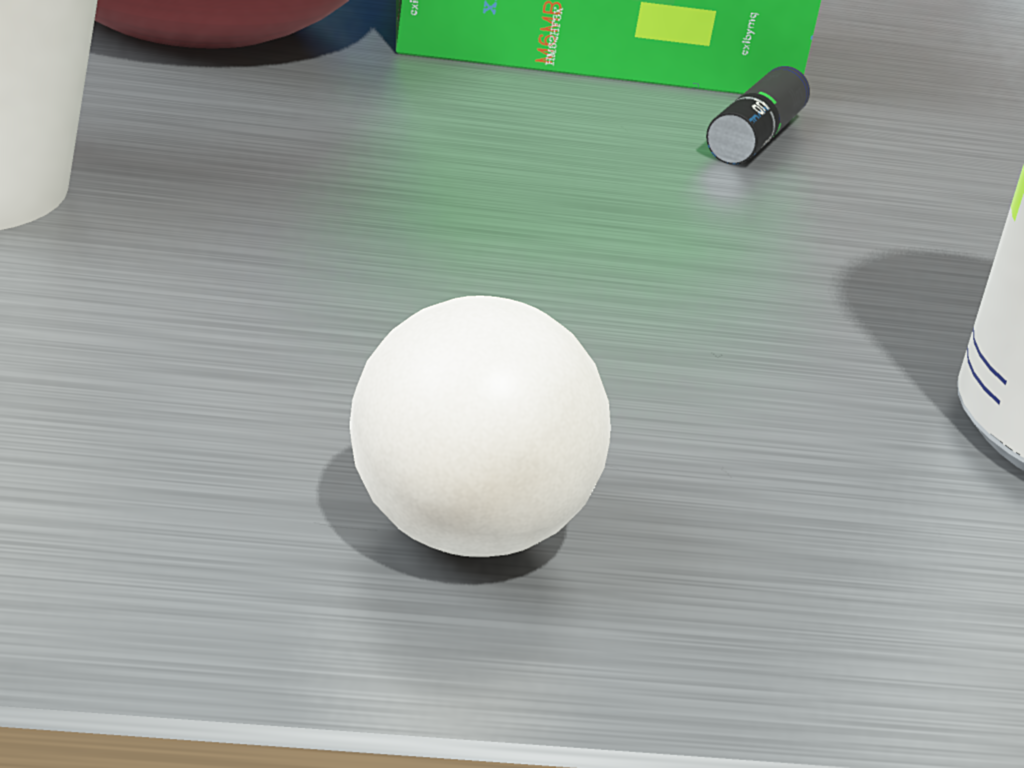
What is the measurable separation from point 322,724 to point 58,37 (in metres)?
0.172

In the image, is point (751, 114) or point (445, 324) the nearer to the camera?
point (445, 324)

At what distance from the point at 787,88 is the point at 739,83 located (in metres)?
0.030

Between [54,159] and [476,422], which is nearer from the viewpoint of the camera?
[476,422]

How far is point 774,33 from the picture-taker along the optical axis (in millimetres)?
511

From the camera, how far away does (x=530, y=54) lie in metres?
0.510

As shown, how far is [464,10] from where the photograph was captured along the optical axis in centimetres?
50.2

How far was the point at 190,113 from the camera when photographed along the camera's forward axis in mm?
447

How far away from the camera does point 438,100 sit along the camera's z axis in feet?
1.575

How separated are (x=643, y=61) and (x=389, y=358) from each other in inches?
10.05

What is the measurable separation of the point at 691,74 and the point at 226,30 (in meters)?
0.136

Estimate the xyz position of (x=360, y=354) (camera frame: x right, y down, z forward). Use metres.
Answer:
(-0.030, -0.006, 0.351)

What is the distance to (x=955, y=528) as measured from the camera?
0.327m

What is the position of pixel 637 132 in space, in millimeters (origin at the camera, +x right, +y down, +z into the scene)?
(34, -68, 481)

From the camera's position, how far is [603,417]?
284 millimetres

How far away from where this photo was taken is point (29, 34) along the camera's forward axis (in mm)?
353

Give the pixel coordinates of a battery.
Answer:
(757, 115)
